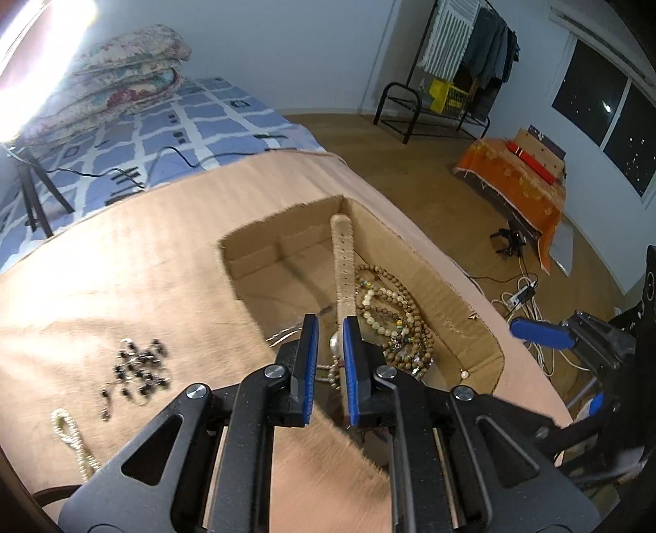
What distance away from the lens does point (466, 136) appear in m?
2.347

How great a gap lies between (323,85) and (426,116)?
1.115 m

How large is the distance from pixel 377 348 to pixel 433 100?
6.767ft

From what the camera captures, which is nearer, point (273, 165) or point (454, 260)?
point (273, 165)

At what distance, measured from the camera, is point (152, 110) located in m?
0.588

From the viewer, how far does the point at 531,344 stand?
0.653 m

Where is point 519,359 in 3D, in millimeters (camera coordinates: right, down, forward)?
(275, 146, 268)

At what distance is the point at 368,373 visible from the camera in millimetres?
79

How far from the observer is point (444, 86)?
1.476 m

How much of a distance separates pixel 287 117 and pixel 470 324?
165.9 centimetres

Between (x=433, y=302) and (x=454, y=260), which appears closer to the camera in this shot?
(x=433, y=302)

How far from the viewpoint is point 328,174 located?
0.441m

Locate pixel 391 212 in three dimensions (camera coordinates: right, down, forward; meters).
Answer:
(0.104, -0.077, 0.413)

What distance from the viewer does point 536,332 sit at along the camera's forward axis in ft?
0.453

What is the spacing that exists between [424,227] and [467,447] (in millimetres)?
1000

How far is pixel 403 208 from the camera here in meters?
1.023

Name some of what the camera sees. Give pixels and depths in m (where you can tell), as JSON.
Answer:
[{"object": "strap", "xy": [342, 262], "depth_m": 0.214}, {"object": "white pearl strand", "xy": [71, 438]}, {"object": "box", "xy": [415, 262], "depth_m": 0.258}, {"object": "blue checked sheet", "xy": [173, 135], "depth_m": 0.487}]

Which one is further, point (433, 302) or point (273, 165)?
point (273, 165)
